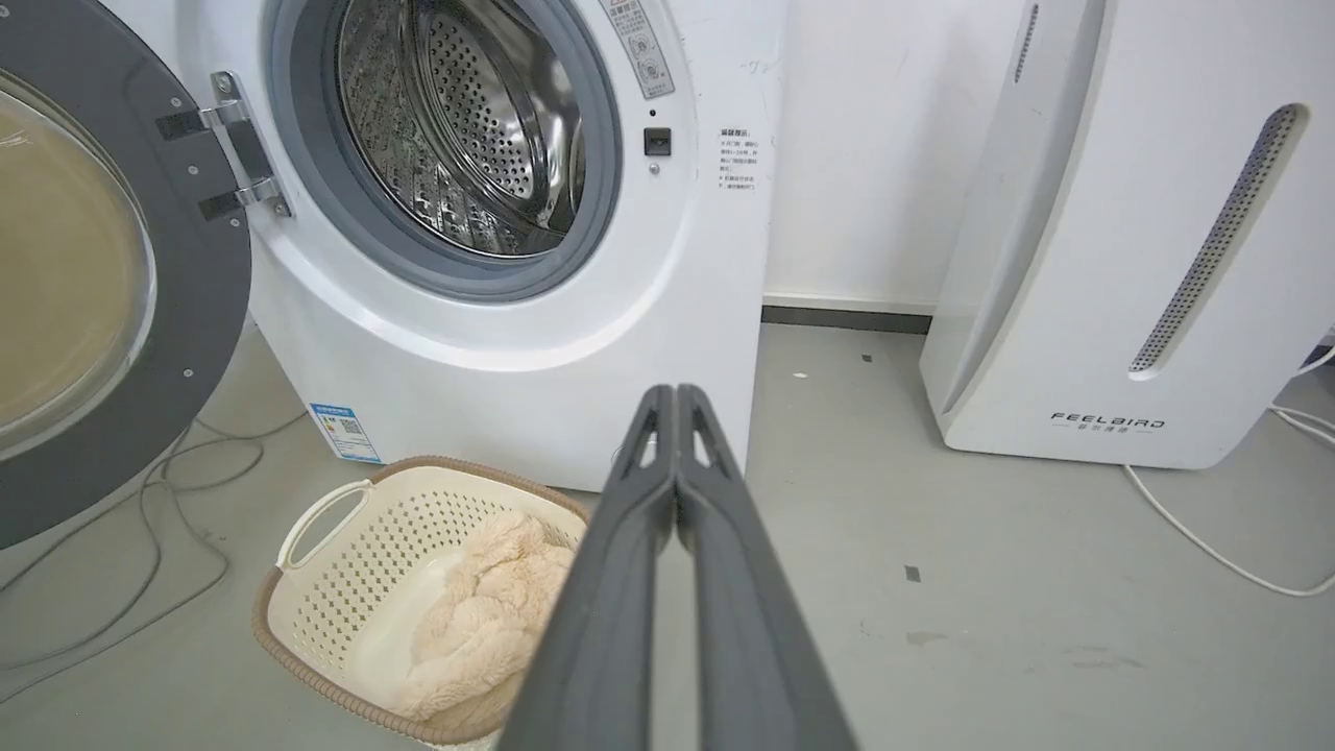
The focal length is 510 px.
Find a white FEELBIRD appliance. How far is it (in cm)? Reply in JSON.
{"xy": [1133, 319], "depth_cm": 57.1}
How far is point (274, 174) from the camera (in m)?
0.52
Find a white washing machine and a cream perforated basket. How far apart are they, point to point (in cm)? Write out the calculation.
White washing machine: pixel (475, 168), depth ≈ 81.8 cm
Cream perforated basket: pixel (345, 598), depth ≈ 55.8 cm
Gap across the image ≈ 57.8 cm
Depth gap = 81.8 - 55.8 = 26.0 cm
Total distance = √(gap across the image² + depth gap²) = √(57.8² + 26.0²) = 63.4 cm
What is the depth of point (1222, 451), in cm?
66.5
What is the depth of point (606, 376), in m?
0.57
